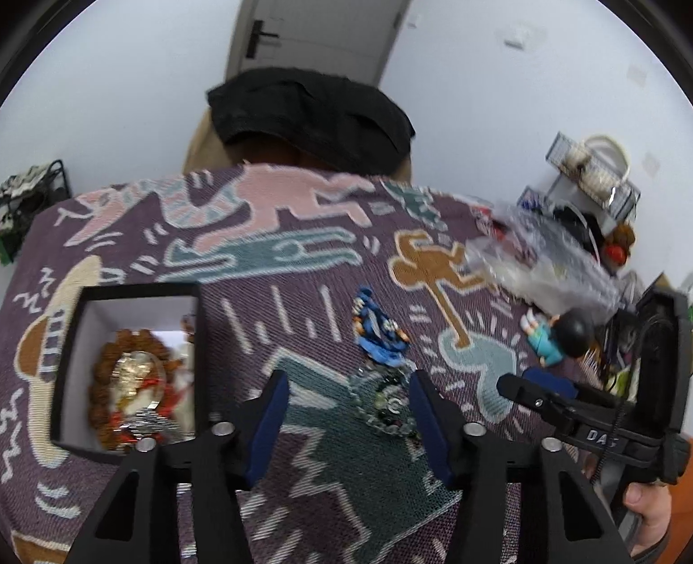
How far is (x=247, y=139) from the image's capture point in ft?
1.582

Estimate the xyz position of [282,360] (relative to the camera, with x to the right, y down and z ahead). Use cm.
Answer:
(-5.1, 6.2, 20.9)

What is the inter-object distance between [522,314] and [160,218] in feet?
1.682

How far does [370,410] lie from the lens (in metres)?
0.199

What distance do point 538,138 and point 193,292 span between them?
102.0 cm

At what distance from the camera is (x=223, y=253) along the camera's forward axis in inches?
10.69

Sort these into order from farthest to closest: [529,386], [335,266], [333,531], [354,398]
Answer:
[335,266], [354,398], [529,386], [333,531]

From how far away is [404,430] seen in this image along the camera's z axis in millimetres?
192

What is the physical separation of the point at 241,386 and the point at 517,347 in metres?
0.314

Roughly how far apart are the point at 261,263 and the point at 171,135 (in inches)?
58.45

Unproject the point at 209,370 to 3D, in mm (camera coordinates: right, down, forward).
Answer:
(-105, 66, 184)

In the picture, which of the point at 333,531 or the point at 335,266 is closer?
the point at 333,531

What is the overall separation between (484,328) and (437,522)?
0.739 feet

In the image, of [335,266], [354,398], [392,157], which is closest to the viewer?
[354,398]

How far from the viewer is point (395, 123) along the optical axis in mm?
571

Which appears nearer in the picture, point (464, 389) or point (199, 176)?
point (464, 389)

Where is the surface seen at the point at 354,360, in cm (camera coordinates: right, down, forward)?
(0.7, 6.6, 22.8)

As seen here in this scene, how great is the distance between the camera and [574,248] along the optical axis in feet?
1.091

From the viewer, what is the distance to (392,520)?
0.138 m

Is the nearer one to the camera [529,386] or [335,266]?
[529,386]

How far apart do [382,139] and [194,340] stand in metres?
0.570

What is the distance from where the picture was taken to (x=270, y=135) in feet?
1.651

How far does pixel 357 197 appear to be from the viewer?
41.9 cm
